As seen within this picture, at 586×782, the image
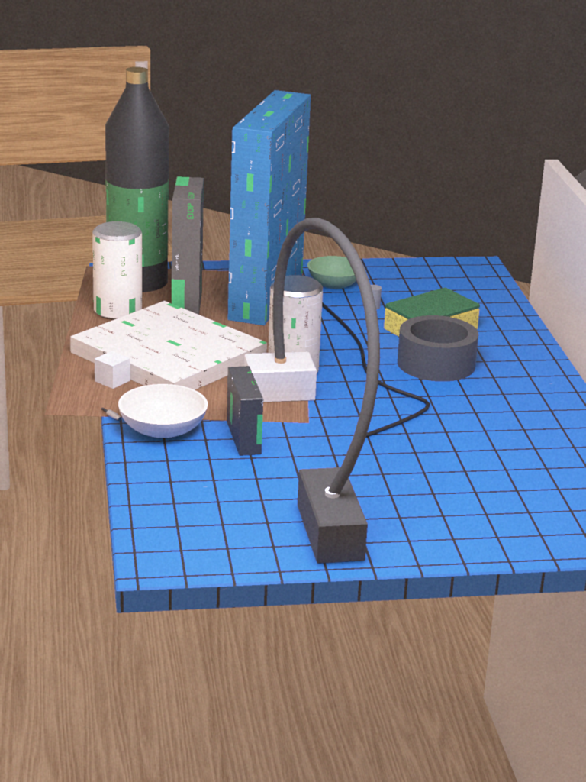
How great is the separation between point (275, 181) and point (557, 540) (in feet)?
2.216

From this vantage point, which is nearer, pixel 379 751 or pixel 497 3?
pixel 379 751

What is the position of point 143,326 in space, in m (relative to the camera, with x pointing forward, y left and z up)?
(2.130, 0.199, 0.085)

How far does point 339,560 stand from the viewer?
5.475 ft

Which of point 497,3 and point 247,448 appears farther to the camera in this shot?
point 497,3

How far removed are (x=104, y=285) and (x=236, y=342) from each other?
217 millimetres

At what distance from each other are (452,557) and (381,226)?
10.497 ft

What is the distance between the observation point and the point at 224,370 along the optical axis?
2053 millimetres

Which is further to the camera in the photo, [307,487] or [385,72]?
[385,72]

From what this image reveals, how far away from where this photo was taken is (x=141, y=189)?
2.226 metres

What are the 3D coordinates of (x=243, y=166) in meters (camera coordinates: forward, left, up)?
(2.116, 0.066, 0.295)

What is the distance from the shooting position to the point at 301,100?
7.292 ft

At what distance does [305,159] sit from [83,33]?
2.992 meters

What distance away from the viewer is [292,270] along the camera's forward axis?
2.311 m

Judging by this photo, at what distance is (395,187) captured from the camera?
474.5 centimetres

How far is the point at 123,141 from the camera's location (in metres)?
2.198

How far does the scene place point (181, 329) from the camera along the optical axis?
6.976 ft
